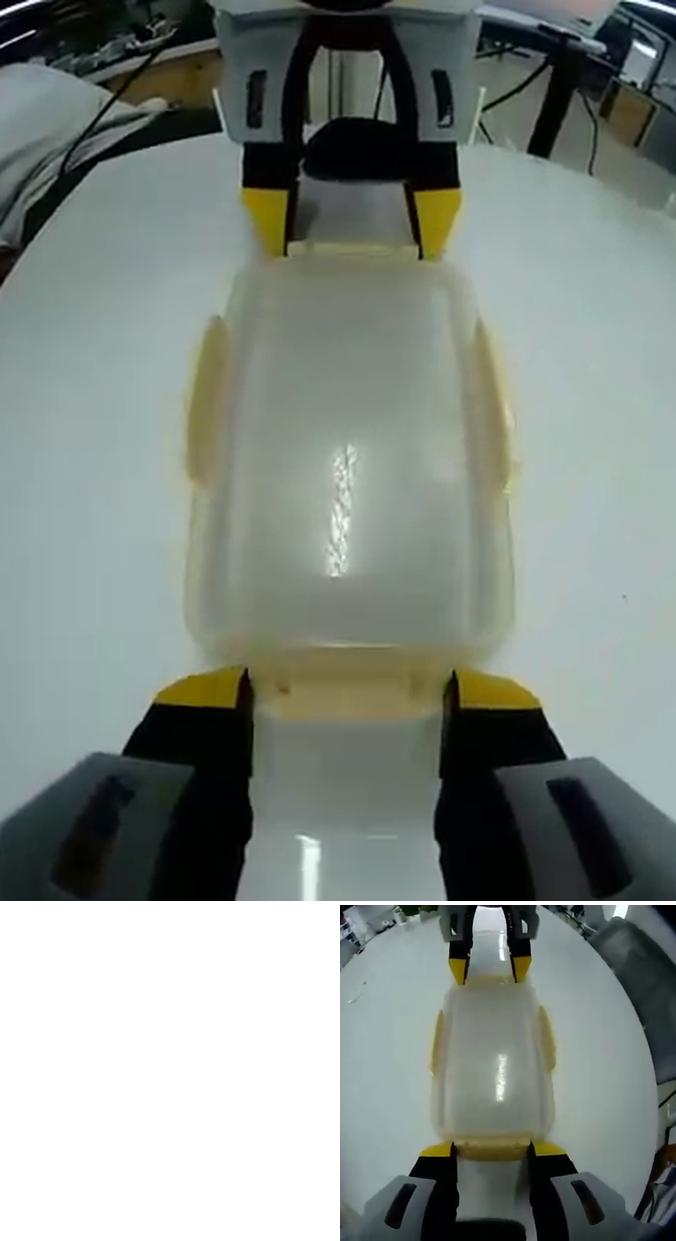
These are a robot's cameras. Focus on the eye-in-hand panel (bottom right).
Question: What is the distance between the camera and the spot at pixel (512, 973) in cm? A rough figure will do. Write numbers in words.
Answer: eighteen centimetres

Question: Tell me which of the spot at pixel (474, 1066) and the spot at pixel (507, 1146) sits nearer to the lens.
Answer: the spot at pixel (507, 1146)

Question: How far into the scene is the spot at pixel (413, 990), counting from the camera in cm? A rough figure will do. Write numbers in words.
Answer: sixteen centimetres

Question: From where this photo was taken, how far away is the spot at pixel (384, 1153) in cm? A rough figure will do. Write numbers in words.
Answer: ten centimetres

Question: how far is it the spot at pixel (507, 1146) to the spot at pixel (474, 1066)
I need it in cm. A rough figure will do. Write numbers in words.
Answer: eight centimetres

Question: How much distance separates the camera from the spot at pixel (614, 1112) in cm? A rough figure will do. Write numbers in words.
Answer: fourteen centimetres

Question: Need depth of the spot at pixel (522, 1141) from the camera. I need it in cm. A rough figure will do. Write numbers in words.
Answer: eleven centimetres

